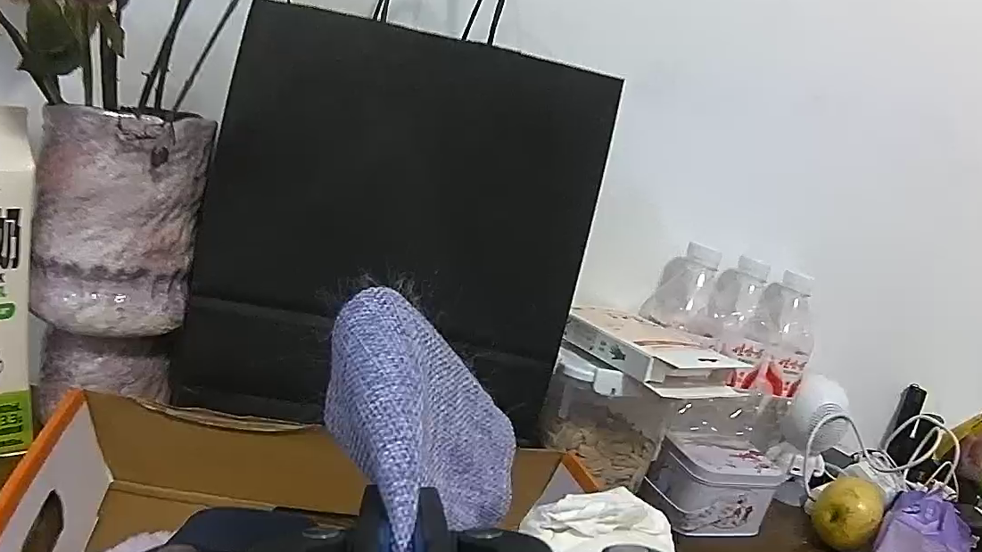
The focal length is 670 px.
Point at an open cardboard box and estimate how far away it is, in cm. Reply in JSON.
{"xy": [68, 486], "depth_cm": 33.4}
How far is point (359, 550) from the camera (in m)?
0.11
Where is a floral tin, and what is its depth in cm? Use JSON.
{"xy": [719, 490], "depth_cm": 49.5}
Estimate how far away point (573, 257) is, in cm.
43.4
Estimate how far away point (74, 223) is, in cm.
38.3
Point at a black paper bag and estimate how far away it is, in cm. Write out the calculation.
Pixel: (407, 210)
Opposite edges: (204, 193), (576, 283)
Size in the image = √((576 − 204)² + (283 − 193)²) = 383 px
Actual size ≈ 25.4 cm
Depth = focal length × actual size ÷ size in the image = 670 × 25.4 ÷ 383 = 44.4 cm
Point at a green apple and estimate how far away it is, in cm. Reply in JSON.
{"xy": [850, 513], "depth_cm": 48.6}
